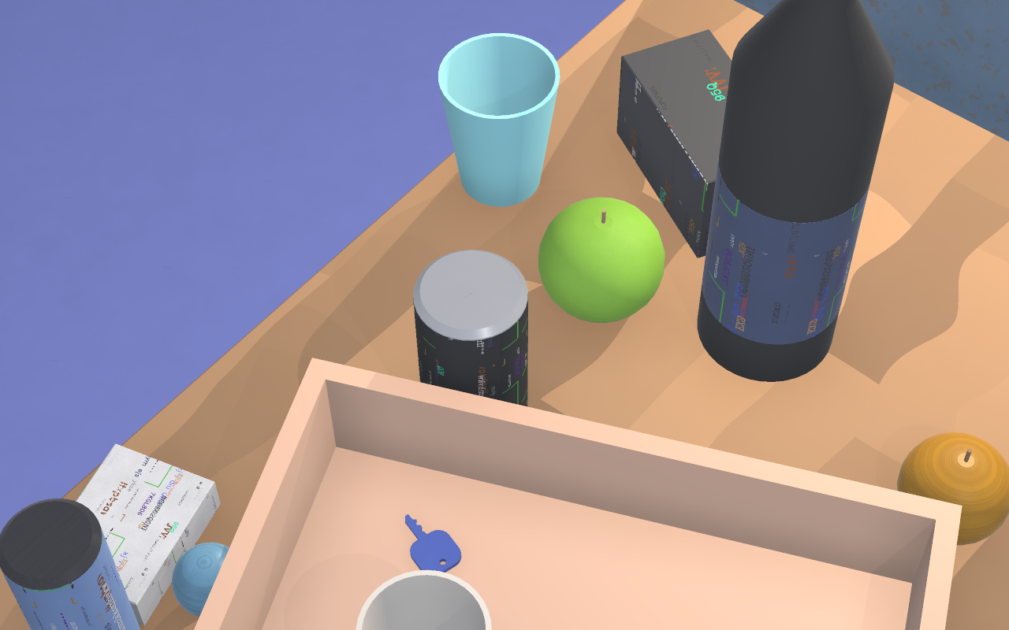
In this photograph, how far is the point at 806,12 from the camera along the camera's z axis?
877 millimetres

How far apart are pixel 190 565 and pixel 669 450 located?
0.28 m

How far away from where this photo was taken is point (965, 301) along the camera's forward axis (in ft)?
3.67

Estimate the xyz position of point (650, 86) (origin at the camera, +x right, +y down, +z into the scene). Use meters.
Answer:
(0.098, -0.153, 1.137)

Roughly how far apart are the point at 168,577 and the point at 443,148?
5.107ft

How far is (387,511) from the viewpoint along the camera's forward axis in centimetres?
102.3

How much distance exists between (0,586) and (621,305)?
1.347 ft

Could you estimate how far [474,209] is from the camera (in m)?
1.17

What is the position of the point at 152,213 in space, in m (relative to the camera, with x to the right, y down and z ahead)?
(-0.500, -0.145, 2.420)

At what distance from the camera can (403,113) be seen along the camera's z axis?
2.54 metres

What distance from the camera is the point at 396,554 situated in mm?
1005

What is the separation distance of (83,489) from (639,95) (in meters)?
0.45

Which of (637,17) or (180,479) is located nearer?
(180,479)

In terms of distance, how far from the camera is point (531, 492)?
1.03m

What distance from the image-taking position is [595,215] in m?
1.07

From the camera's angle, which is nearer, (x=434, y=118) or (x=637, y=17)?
(x=637, y=17)

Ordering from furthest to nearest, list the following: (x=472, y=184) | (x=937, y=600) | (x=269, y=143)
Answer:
(x=269, y=143) → (x=472, y=184) → (x=937, y=600)
